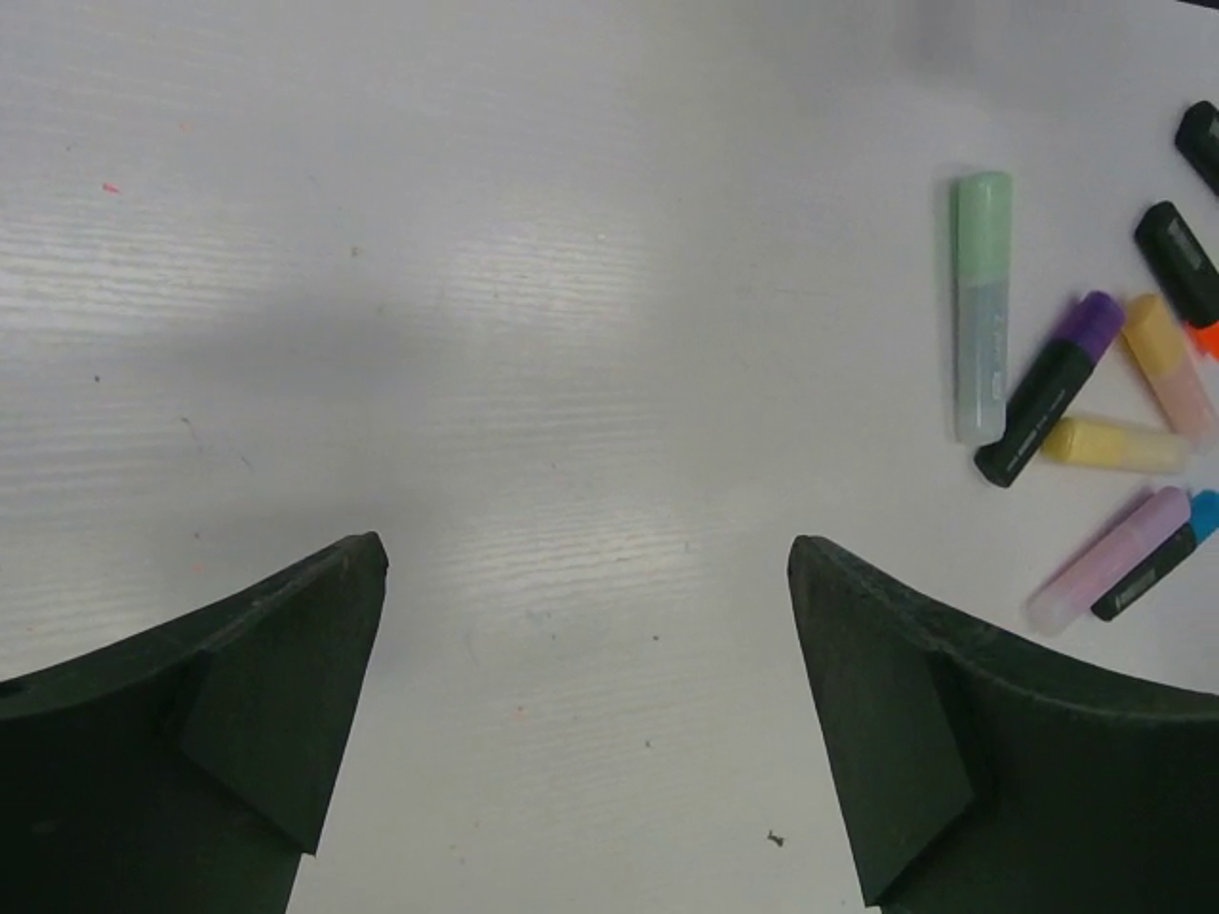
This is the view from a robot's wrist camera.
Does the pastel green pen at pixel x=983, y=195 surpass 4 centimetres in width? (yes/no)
No.
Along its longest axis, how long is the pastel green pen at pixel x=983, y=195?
11.7 centimetres.
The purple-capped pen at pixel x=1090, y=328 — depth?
35.3 centimetres.
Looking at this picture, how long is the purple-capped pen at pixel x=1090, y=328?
10.7 centimetres.
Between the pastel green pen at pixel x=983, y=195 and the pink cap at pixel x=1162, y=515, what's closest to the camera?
The pastel green pen.
